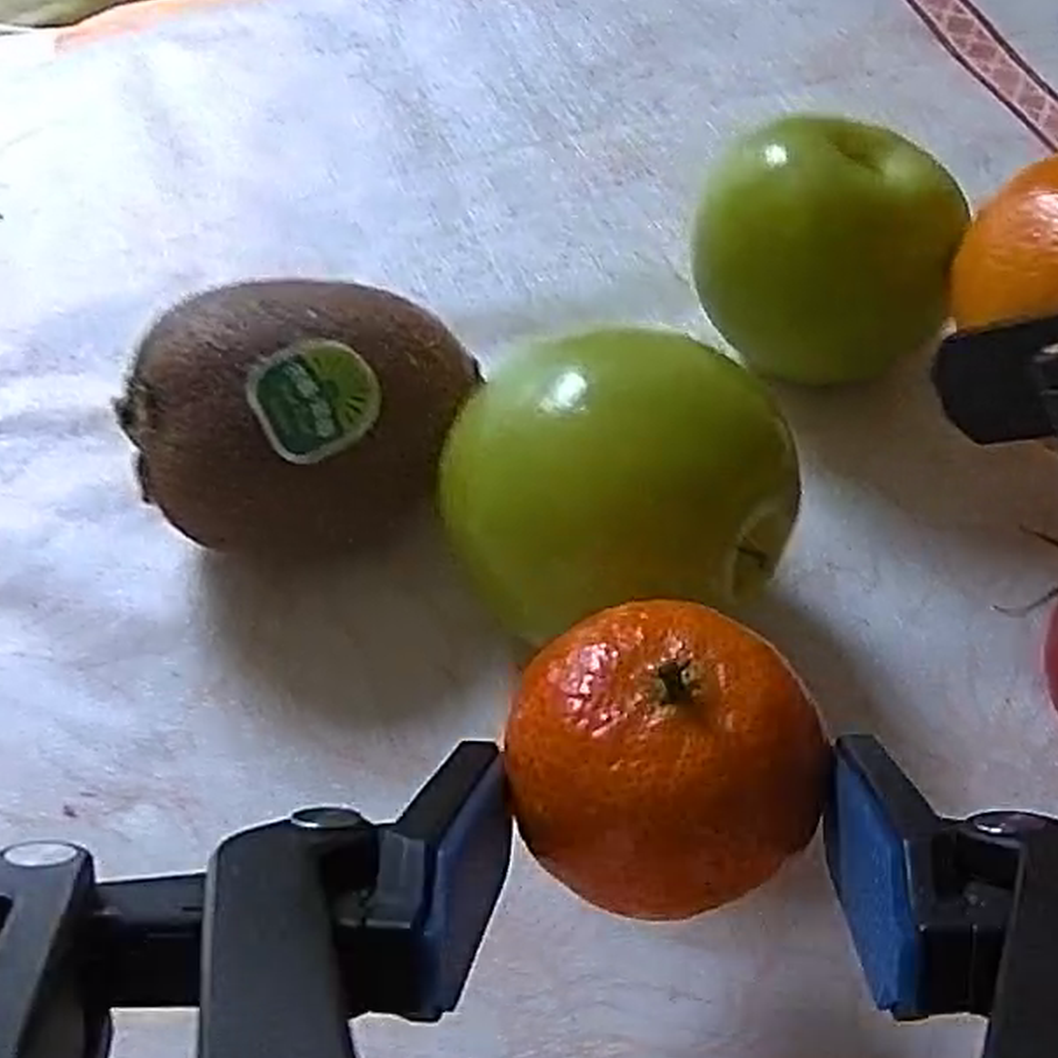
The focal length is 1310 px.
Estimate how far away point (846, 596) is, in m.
0.231
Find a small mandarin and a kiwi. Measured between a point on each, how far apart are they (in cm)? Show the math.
Small mandarin: pixel (664, 748), depth ≈ 13.4 cm
Kiwi: pixel (296, 409), depth ≈ 20.6 cm
Gap across the image ≈ 7.2 cm
Depth gap = 20.6 - 13.4 = 7.2 cm
Total distance = √(gap across the image² + depth gap²) = √(7.2² + 7.2²) = 10.2 cm
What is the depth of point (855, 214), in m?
0.236
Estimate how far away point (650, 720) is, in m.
0.136
